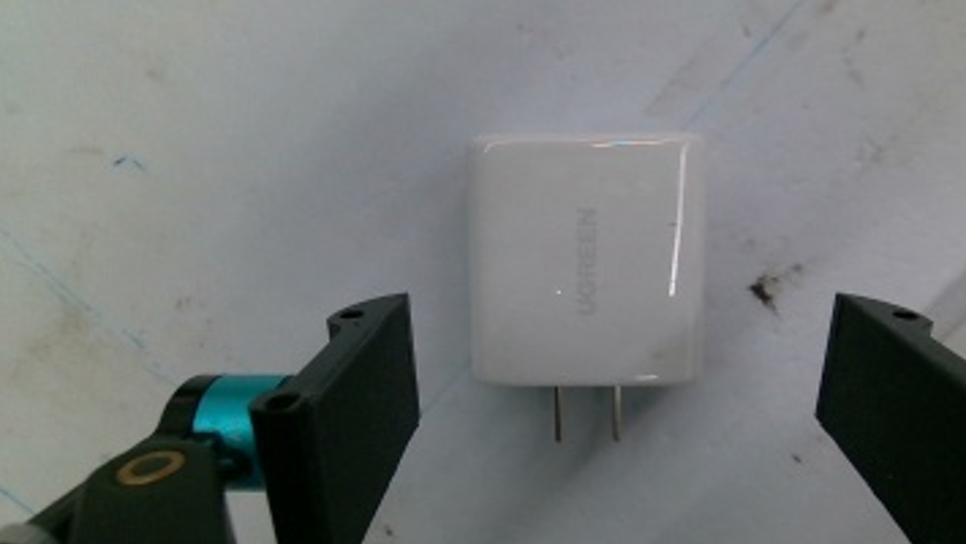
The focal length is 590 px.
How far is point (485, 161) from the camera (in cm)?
11.1
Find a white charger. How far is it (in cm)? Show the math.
Location: (589, 202)
Edge pixels: (586, 137), (586, 384)
Apparent size = 384 − 137 = 247 px
True size ≈ 4.7 cm
Distance = focal length × true size ÷ apparent size = 590 × 4.7 ÷ 247 = 11.2 cm
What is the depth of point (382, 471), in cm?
9.0
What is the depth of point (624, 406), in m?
0.145
